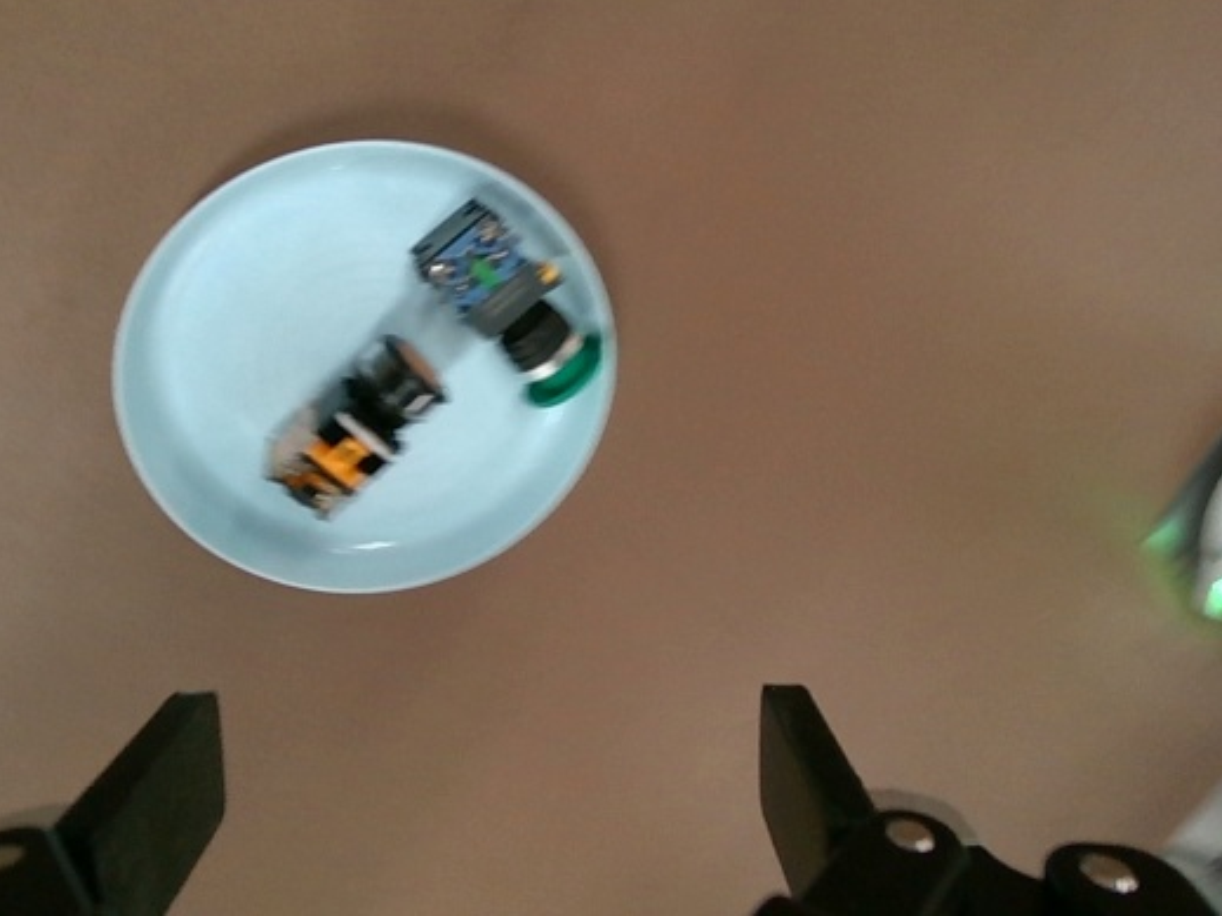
If detections are sorted by top-left-origin y in ascending order, which comes first, the orange switch at (x=352, y=448) or the green switch at (x=509, y=293)?
=> The green switch
Scrolling through this picture from its lower end, which of the green switch at (x=509, y=293) or the orange switch at (x=352, y=448) do you come across first?
=> The orange switch
